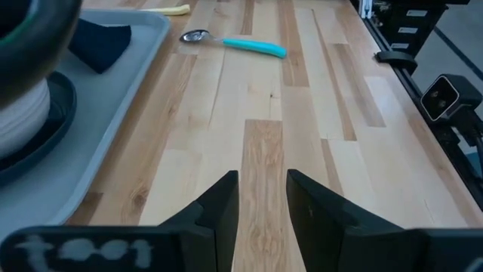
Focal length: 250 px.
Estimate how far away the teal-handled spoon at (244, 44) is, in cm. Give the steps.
Physical span ≈ 19.0 cm
Endpoints: (183, 34), (286, 51)
Span in the image = sqrt((286 - 183)^2 + (51 - 34)^2) = 104 px
Depth = focal length * physical span / span in the image = 250 * 19.0 / 104 = 45.7 cm
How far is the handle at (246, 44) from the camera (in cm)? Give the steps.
Physical span ≈ 11.0 cm
Endpoints: (224, 39), (286, 53)
Span in the image = sqrt((286 - 224)^2 + (53 - 39)^2) = 64 px
Depth = focal length * physical span / span in the image = 250 * 11.0 / 64 = 43.0 cm
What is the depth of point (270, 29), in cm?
47.4
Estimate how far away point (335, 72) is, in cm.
38.2
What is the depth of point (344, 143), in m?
0.286
